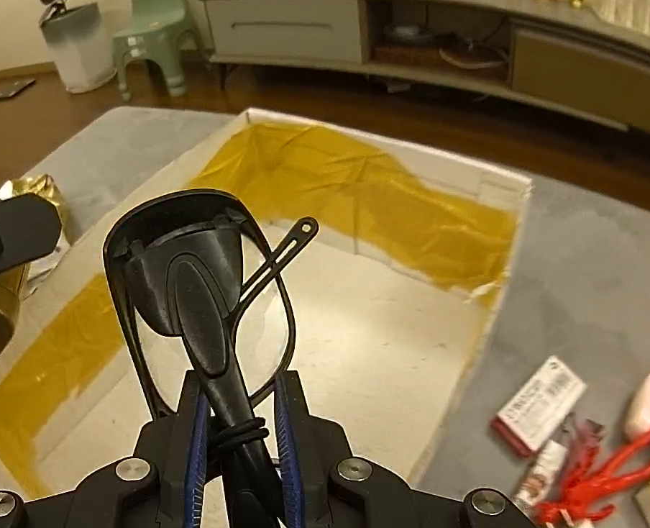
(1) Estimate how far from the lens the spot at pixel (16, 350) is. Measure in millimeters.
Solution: roughly 213 mm
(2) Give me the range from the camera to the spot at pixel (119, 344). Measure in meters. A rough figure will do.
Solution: roughly 0.29 m
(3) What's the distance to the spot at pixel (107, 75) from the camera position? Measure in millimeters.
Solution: roughly 2022 mm
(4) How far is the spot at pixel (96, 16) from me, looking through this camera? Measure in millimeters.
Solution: roughly 1788 mm
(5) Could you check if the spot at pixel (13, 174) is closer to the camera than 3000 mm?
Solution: yep
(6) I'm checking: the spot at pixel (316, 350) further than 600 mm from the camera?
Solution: nope
